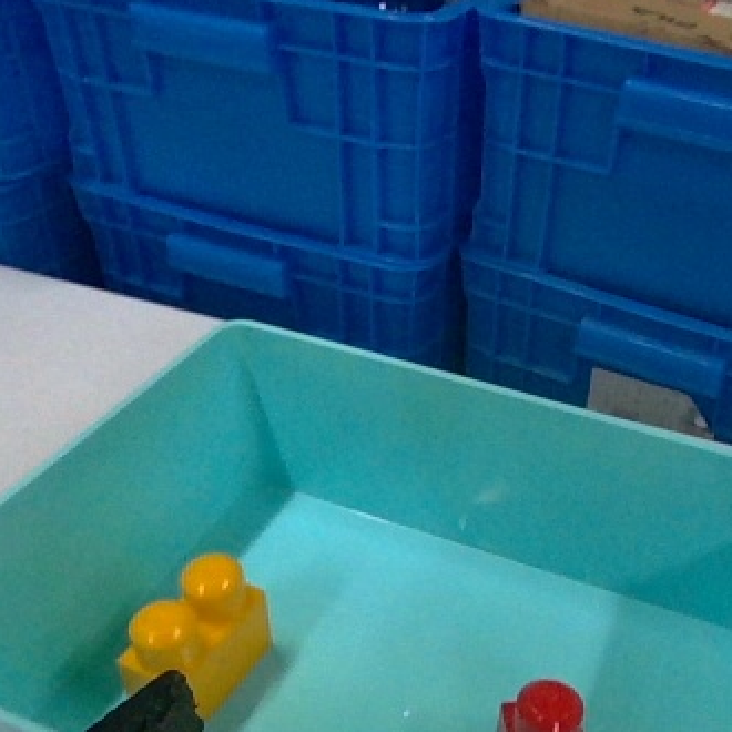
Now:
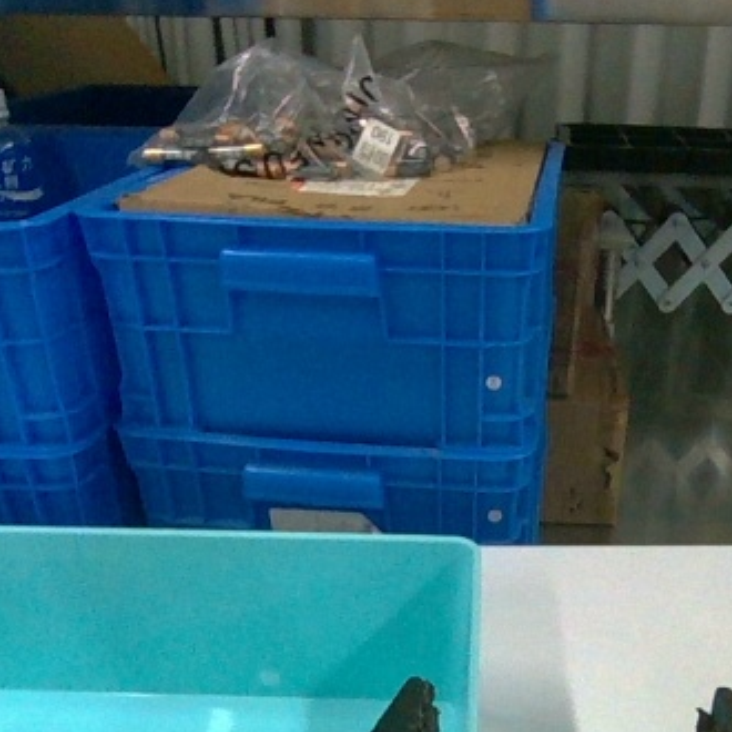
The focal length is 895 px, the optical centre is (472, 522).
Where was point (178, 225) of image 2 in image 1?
[584, 42]
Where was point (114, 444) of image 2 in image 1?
[454, 267]
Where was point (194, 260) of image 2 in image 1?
[591, 86]
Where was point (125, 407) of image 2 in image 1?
[474, 230]
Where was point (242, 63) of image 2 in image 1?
out of view
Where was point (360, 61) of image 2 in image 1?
out of view
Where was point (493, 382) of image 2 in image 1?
out of view
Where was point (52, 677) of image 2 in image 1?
[375, 504]
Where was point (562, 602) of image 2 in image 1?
out of view
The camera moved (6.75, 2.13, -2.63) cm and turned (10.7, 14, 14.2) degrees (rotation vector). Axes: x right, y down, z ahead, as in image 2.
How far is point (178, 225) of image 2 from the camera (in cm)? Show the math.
Match in image 1: (584, 42)
Lens distortion: small
Without the rotation = (584, 42) rotated by (-10.7, -14, -14.2) degrees = (272, 248)
Parallax in x = 272 - 178 = 94 px
Pixels from centre = 272 - 472 = -200 px
Depth = (focal length · move right - pixels from centre · move ahead) / parallax = (895 · 6.75 - (-200) · (-2.63)) / 94 = (6041.25 - 526) / 94 = 5515.25 / 94 = 58.7 cm
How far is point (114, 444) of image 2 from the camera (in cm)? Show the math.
Match in image 1: (454, 267)
Lens distortion: small
Without the rotation = (454, 267) rotated by (-10.7, -14, -14.2) degrees = (193, 472)
Parallax in x = 193 - 114 = 79 px
Pixels from centre = 193 - 472 = -279 px
Depth = (focal length · move right - pixels from centre · move ahead) / parallax = (895 · 6.75 - (-279) · (-2.63)) / 79 = (6041.25 - 733.77) / 79 = 5307.48 / 79 = 67.2 cm
